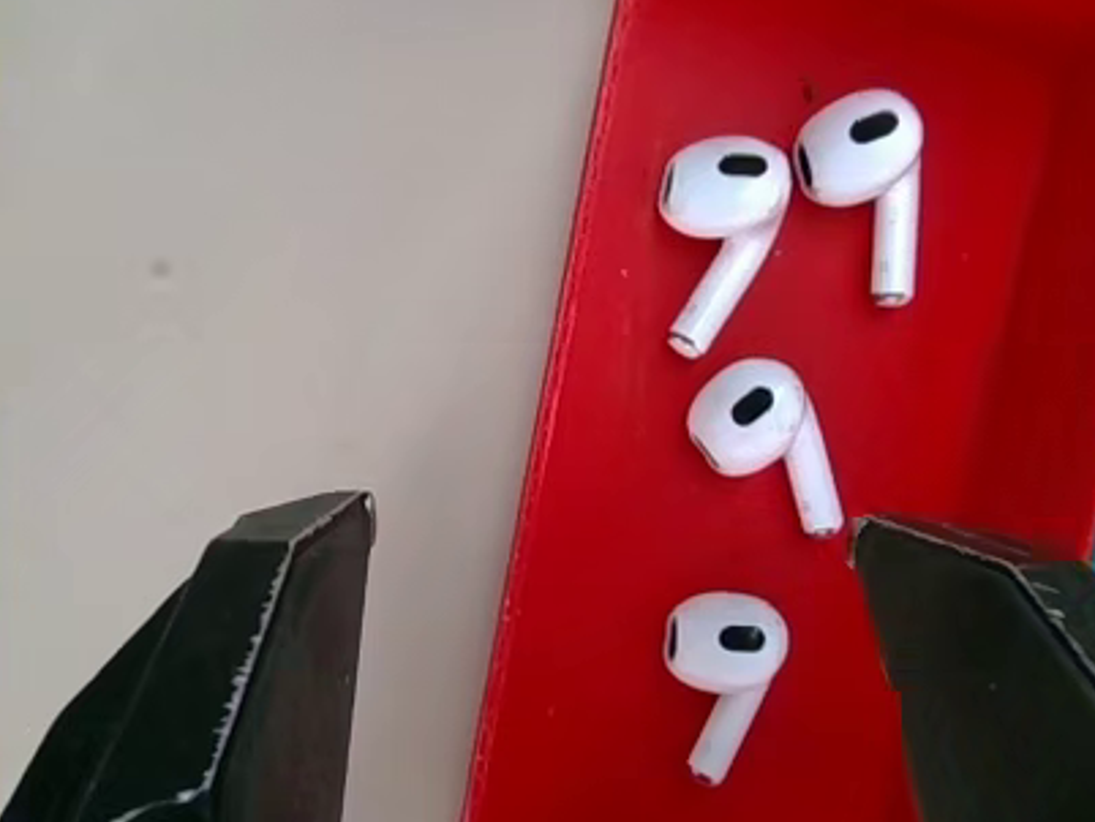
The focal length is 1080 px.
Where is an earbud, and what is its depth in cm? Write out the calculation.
Pixel: (750, 420)
Endpoints: (724, 476), (818, 432)
Span in pixels = √((818 − 724)² + (476 − 432)²) = 104 px
Actual span ≈ 1.7 cm
Distance from the camera = focal length × actual span / span in pixels = 1080 × 1.7 / 104 = 17.7 cm
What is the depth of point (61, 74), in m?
0.15
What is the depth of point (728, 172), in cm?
15.3
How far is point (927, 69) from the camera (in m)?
0.17
